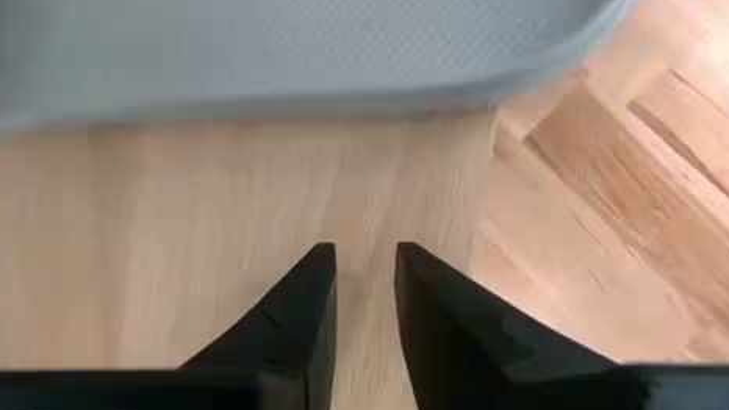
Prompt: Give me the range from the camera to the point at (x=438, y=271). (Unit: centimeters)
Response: About 9.1 centimeters.

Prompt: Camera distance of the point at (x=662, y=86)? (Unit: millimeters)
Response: About 244 millimeters.

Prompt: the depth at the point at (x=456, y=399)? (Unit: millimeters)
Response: About 74 millimeters.

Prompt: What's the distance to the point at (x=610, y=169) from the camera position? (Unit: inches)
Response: About 9.9 inches.

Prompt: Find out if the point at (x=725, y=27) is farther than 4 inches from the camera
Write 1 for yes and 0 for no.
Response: 1

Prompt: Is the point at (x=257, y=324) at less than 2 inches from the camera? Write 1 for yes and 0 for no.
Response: 0

